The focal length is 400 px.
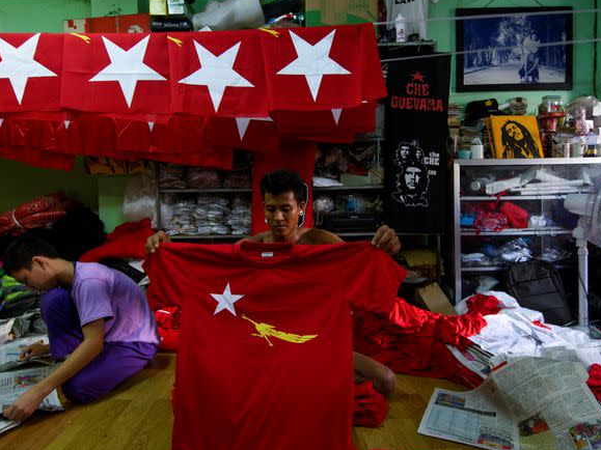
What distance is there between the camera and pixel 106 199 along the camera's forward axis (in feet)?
11.3

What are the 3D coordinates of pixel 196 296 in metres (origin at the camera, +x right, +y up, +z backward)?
(-0.36, -0.25, -1.38)

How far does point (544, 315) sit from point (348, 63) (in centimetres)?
231

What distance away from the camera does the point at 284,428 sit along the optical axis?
1.18 m

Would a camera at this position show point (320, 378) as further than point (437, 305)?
No

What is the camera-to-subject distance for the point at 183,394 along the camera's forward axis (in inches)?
47.7

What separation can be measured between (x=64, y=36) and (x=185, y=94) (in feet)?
2.73

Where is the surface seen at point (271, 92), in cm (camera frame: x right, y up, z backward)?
(-18, 79, -243)

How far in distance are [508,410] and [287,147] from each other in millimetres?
2167

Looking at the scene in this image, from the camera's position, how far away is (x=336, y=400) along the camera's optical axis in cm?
121

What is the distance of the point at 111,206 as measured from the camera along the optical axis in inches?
136

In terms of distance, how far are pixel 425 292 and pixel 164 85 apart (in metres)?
2.35

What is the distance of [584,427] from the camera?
1.50 metres

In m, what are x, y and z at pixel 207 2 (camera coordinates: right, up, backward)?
(-0.84, 1.97, -3.60)

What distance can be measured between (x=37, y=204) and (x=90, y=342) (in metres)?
2.11

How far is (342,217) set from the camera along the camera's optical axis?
3.24 metres

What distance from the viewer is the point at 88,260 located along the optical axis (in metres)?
3.11

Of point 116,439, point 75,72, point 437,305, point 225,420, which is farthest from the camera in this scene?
point 437,305

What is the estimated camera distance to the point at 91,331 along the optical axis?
1.75m

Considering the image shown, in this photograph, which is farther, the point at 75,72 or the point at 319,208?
the point at 319,208

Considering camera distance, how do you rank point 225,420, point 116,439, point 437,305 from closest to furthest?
point 225,420, point 116,439, point 437,305

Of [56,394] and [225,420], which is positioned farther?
[56,394]

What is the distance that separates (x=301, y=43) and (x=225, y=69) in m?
0.49
